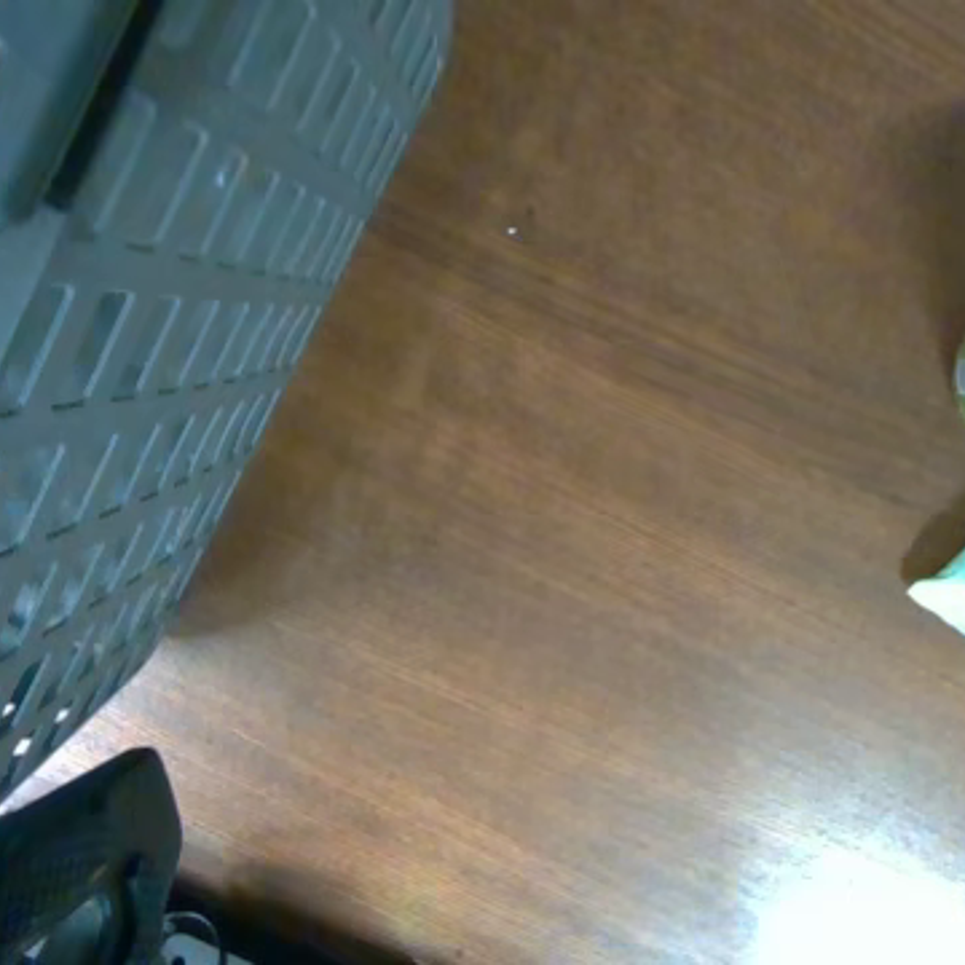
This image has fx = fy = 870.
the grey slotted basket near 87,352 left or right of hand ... Left.
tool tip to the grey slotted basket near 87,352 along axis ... 10 cm.
